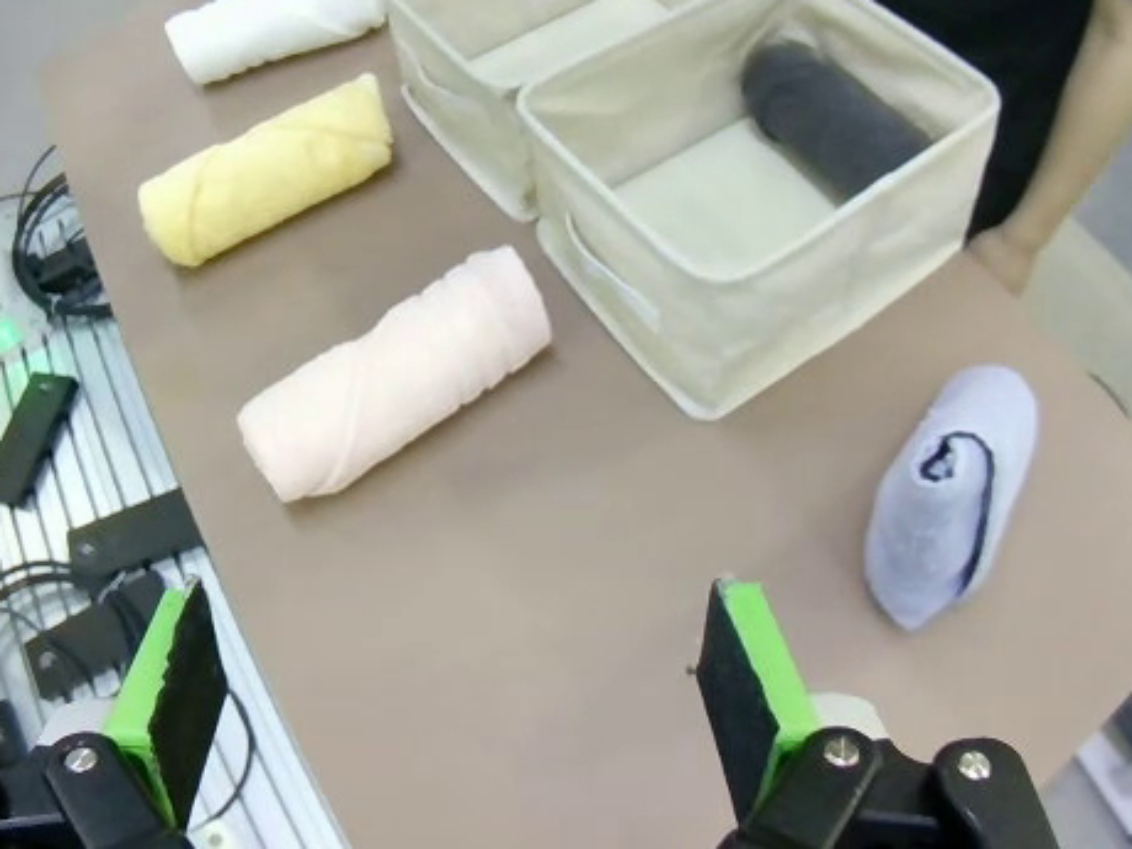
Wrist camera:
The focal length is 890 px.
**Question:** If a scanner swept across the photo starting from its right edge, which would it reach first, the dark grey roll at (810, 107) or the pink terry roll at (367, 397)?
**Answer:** The dark grey roll

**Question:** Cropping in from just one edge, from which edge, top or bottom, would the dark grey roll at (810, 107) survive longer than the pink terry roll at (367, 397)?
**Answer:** Bottom

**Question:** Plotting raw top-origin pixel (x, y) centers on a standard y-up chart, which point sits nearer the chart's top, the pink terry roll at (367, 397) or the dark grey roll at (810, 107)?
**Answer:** The pink terry roll

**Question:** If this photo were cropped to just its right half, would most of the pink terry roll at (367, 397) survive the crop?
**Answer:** No

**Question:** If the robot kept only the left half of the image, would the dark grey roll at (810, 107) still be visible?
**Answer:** No

